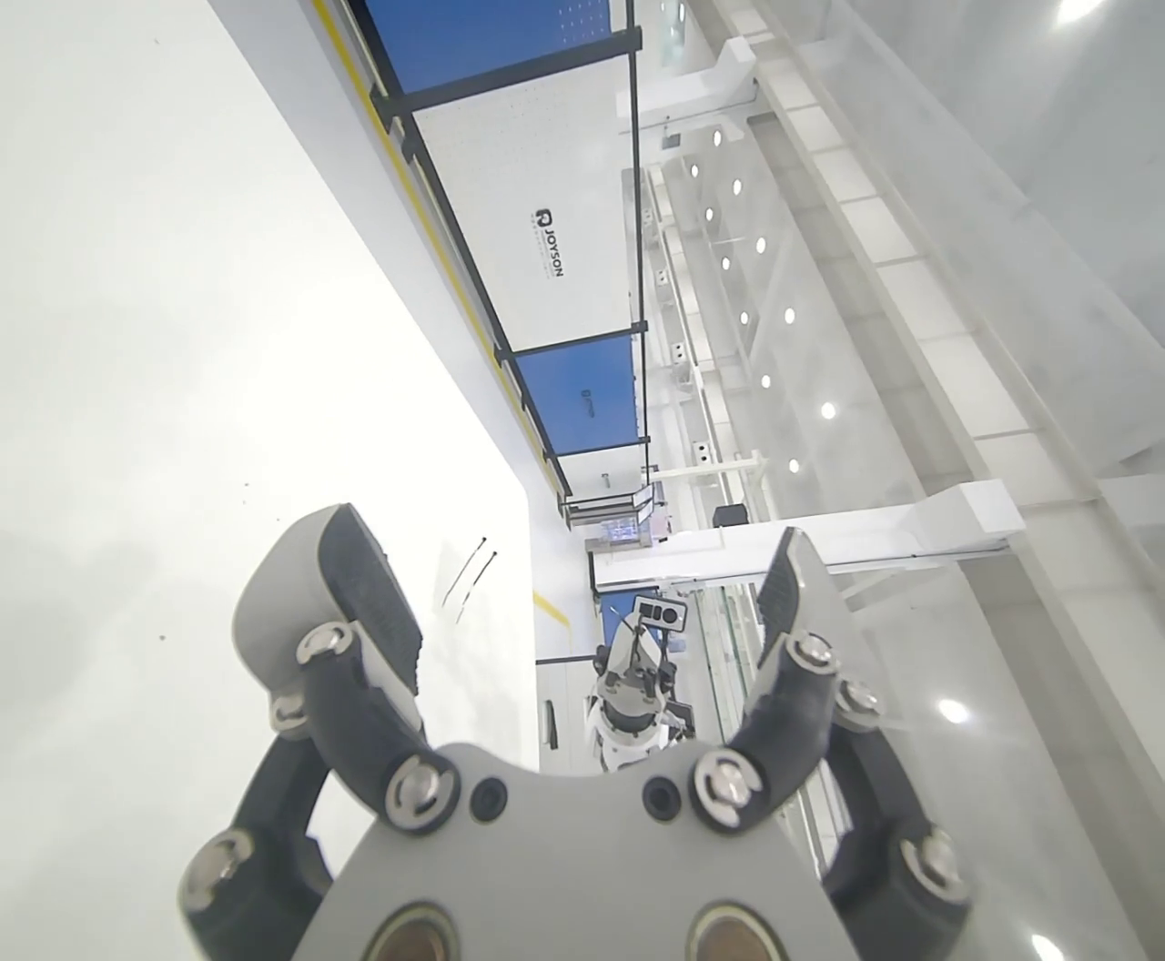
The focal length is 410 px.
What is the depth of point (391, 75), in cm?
153.4
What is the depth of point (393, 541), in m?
0.387
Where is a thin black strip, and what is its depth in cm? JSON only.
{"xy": [624, 41], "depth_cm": 138.1}
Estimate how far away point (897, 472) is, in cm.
375.9
